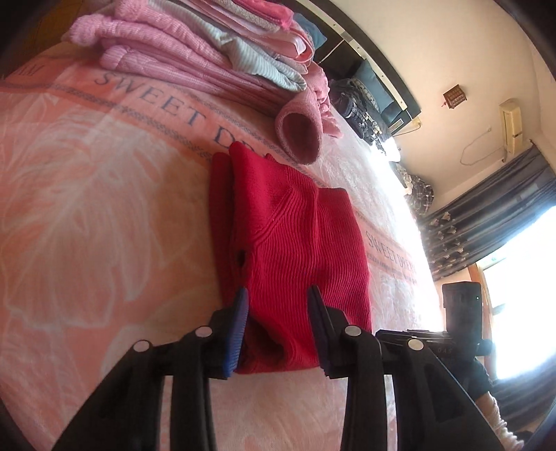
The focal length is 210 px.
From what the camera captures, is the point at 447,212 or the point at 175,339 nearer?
the point at 175,339

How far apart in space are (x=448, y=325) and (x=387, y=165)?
1.381 m

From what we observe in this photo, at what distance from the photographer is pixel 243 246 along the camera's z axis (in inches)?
6.68

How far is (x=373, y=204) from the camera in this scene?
61.1cm

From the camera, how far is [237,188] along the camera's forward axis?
0.659 feet

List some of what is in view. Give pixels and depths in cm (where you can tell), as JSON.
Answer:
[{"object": "air conditioner", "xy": [512, 125]}, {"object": "pink blanket", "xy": [104, 215], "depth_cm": 12.9}, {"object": "bright window", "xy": [521, 278]}]

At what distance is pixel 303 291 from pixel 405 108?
200.6 centimetres

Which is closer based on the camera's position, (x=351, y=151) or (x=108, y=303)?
(x=108, y=303)

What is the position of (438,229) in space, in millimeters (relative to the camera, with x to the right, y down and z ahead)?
(2141, -90, 2253)

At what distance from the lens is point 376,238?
0.504 meters

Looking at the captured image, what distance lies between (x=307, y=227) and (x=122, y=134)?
23.4 cm

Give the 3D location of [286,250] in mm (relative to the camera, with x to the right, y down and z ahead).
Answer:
(9, 14, 204)

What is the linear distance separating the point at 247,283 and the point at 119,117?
231mm

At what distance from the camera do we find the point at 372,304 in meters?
0.347

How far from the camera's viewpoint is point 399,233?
0.705m

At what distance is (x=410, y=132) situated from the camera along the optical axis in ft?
5.340

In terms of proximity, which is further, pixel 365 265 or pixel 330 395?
pixel 365 265

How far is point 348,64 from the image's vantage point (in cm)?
111.4
